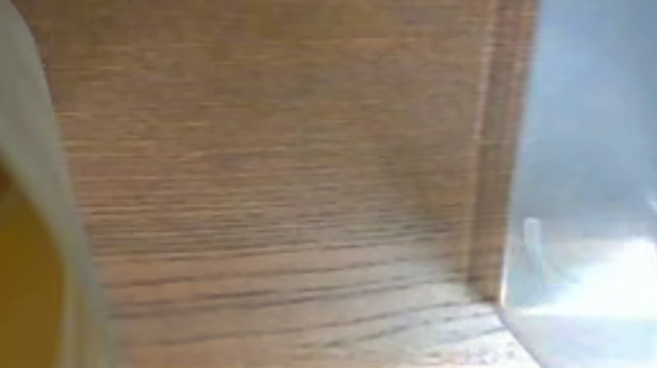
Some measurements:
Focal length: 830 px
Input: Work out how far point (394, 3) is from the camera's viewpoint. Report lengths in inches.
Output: Point (394, 3) lies at roughly 9.7 inches from the camera.
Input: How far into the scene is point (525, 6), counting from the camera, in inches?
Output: In camera coordinates, point (525, 6) has a depth of 10.1 inches.
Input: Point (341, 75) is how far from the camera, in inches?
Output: The camera sees point (341, 75) at a depth of 9.8 inches.
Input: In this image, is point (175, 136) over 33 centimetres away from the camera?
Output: No.
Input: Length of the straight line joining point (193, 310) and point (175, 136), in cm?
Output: In the real scene, point (193, 310) and point (175, 136) are separated by 5.6 centimetres, point to point.
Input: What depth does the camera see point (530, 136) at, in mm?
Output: The camera sees point (530, 136) at a depth of 269 millimetres.
